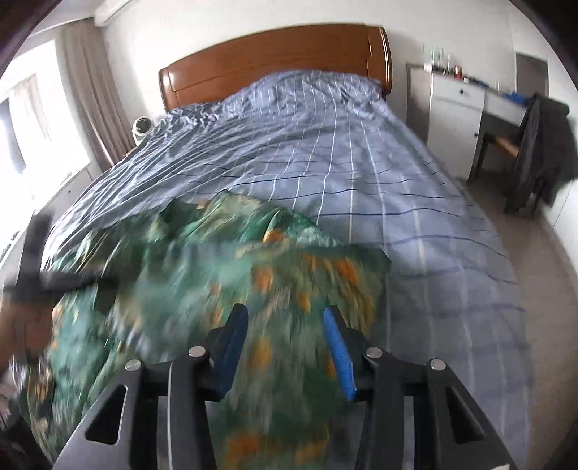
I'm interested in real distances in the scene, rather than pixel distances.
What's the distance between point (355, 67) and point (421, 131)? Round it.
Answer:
Point (355, 67) and point (421, 131) sit about 62 centimeters from each other.
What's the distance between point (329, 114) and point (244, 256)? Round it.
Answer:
Point (329, 114) and point (244, 256) sit about 85 centimeters from each other.
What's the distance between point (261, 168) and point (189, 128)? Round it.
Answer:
Point (261, 168) and point (189, 128) sit about 94 centimeters from each other.
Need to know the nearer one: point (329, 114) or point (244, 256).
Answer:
Of point (244, 256) and point (329, 114), the one nearer the lens is point (244, 256).
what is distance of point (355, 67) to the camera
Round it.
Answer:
The distance from the camera to point (355, 67) is 105 centimeters.
